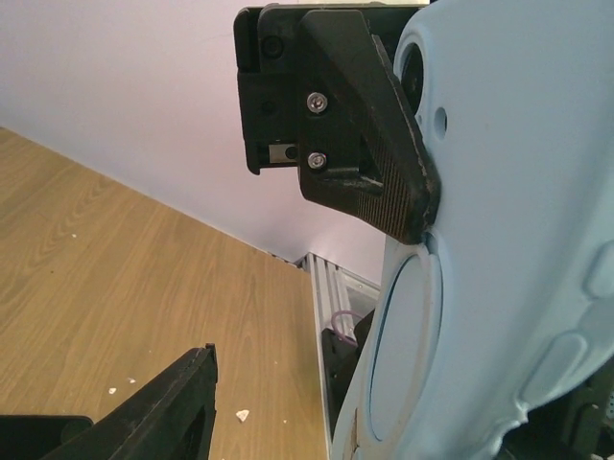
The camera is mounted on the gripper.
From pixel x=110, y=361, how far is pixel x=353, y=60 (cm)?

41.7

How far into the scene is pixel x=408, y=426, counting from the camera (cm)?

7.2

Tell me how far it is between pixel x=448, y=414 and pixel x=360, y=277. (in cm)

81.0

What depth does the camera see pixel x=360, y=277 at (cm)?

86.6

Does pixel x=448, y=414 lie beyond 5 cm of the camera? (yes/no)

yes

